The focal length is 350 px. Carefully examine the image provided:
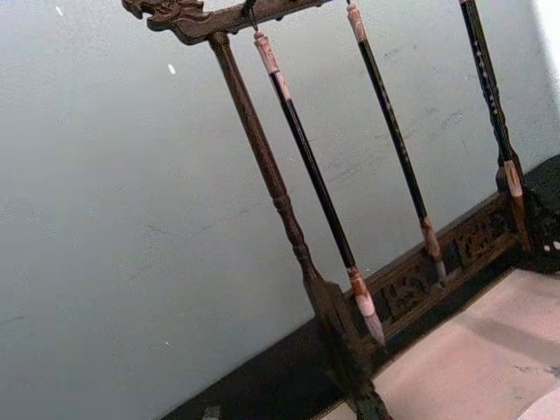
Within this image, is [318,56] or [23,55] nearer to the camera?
[23,55]

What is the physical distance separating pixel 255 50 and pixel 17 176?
0.272 meters

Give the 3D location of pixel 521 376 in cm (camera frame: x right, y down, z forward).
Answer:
(20.2, 14.5, 28.7)

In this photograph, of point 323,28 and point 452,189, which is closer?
point 323,28

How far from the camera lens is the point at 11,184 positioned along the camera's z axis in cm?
32.8

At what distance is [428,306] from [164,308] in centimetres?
28.3

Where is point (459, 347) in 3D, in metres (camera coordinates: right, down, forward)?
(0.171, 0.137, 0.328)

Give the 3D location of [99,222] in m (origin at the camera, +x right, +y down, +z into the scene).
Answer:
(-0.191, 0.019, 0.359)

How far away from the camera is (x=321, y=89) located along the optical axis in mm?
416

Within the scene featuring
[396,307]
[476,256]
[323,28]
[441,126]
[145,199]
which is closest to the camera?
[396,307]

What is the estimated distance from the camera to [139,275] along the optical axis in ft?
1.254

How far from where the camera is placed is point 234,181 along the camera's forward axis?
15.77 inches

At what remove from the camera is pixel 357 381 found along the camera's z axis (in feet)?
0.838

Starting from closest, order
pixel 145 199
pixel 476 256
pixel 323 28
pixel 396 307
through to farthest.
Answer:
pixel 396 307
pixel 476 256
pixel 145 199
pixel 323 28

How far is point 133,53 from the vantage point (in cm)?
34.2

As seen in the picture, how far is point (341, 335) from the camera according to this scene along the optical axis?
25.6 cm

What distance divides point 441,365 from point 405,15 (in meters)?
0.409

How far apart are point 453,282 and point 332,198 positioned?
0.605 feet

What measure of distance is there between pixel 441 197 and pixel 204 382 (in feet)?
1.359

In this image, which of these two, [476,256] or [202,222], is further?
[202,222]

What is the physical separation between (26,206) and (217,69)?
0.775 feet

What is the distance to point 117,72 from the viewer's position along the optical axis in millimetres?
341

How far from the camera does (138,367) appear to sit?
15.72 inches
